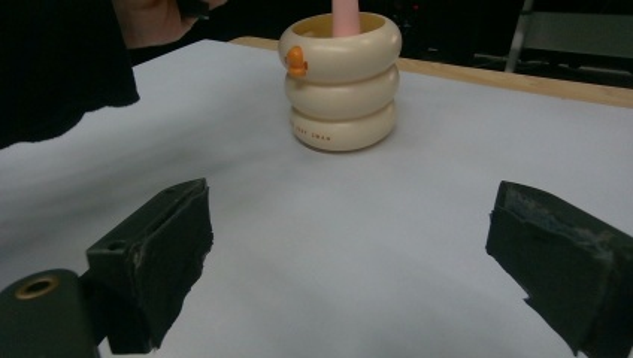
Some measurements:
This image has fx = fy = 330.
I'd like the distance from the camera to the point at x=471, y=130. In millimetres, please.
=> Somewhere near 302 mm.
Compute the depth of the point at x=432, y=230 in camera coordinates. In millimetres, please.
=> Depth: 215 mm.
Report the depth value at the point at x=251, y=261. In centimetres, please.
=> The depth is 21.1 cm.
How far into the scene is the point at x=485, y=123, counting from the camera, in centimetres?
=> Estimated at 30.8 cm.
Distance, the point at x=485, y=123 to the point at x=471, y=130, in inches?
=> Somewhere around 0.8 in.
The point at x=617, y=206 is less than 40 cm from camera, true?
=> yes
